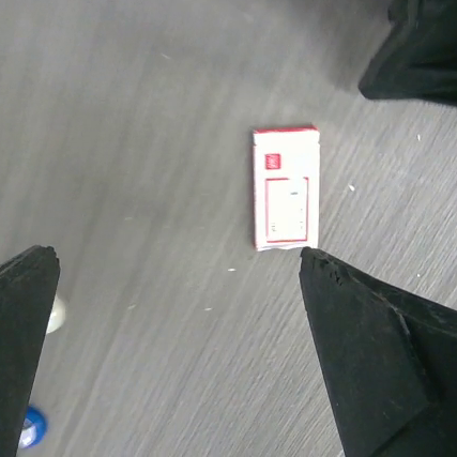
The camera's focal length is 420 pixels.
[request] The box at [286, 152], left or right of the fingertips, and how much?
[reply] 0.065 m right.
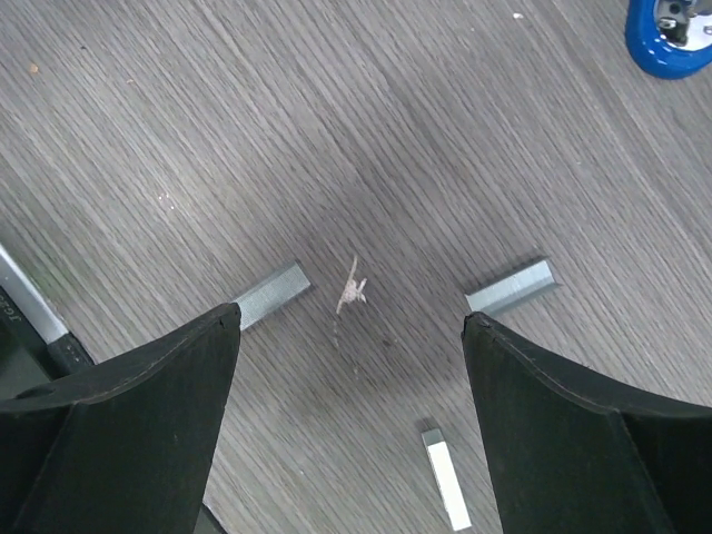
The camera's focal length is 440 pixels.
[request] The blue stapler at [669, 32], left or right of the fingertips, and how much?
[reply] 0.118 m right.
